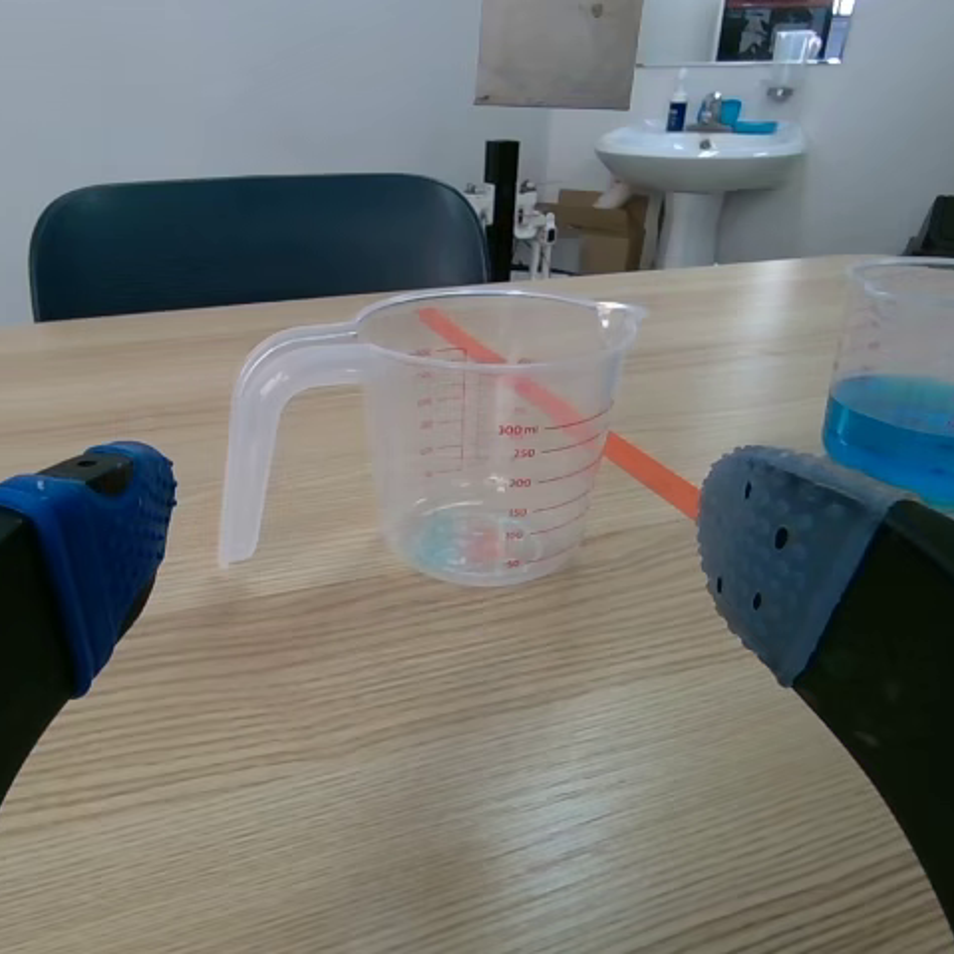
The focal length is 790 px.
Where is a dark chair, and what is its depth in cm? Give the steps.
Location: (259, 239)
Endpoints: (29, 256), (482, 219)
Size in the image = √((482 − 29)² + (256 − 219)²) = 455 px
Real size ≈ 43.4 cm
Distance = focal length × real size / size in the image = 790 × 43.4 / 455 = 75.4 cm
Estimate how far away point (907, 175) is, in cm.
223.4
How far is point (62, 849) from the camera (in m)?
0.179
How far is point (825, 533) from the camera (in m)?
0.086
